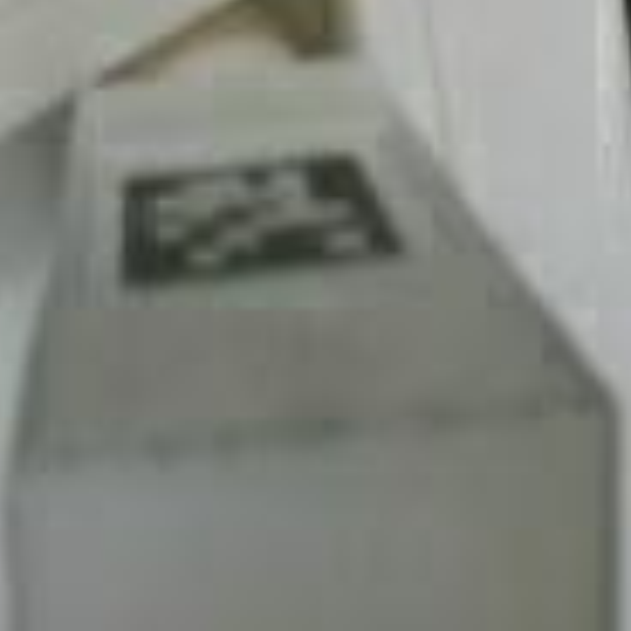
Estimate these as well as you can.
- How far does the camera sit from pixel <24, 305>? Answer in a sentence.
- Pixel <24, 305> appears at a camera distance of 14.3 cm.
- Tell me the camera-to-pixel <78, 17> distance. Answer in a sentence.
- In this image, the depth of pixel <78, 17> is roughly 11.1 cm.
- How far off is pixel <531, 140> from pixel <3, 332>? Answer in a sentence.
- Pixel <531, 140> lies at a distance from pixel <3, 332> of about 7.0 cm.
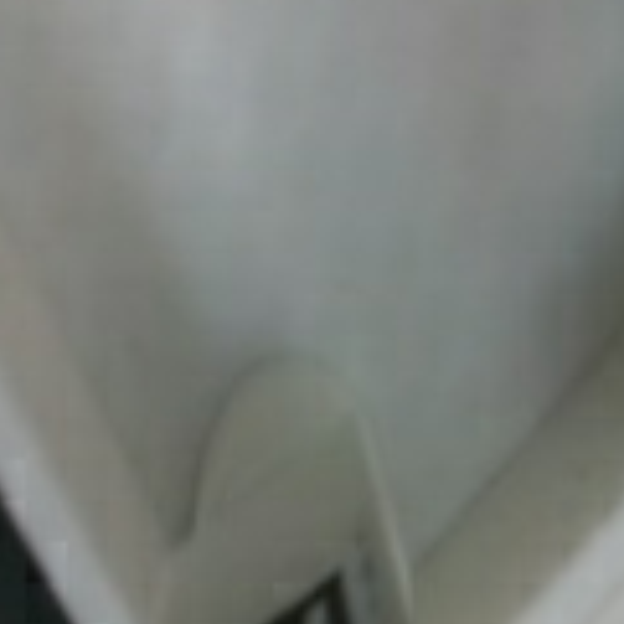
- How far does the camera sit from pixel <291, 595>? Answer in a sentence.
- Pixel <291, 595> appears at a camera distance of 9.7 cm.
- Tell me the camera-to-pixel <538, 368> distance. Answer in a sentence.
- In this image, the depth of pixel <538, 368> is roughly 14.5 cm.
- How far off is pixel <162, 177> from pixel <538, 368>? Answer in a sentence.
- Pixel <162, 177> lies at a distance from pixel <538, 368> of about 6.8 cm.
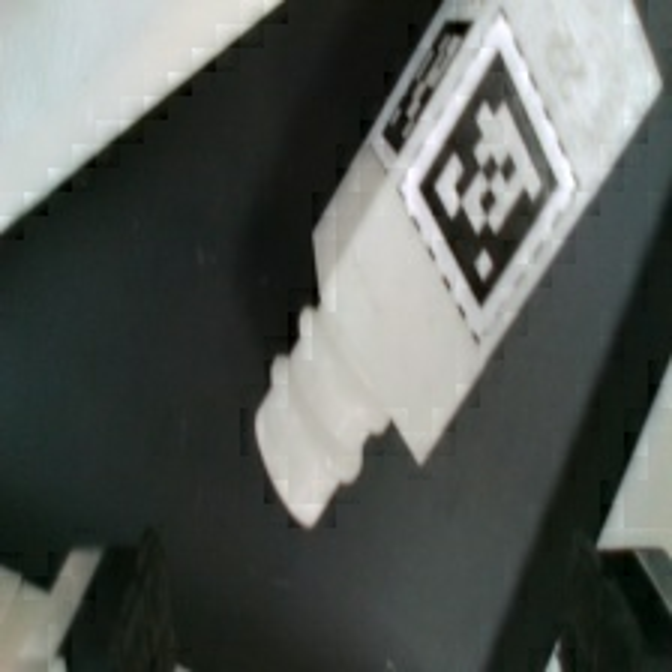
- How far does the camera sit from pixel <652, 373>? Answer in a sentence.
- Pixel <652, 373> appears at a camera distance of 13.6 cm.
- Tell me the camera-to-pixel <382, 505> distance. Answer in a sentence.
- In this image, the depth of pixel <382, 505> is roughly 13.5 cm.
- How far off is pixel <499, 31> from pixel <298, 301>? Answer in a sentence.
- Pixel <499, 31> lies at a distance from pixel <298, 301> of about 5.9 cm.
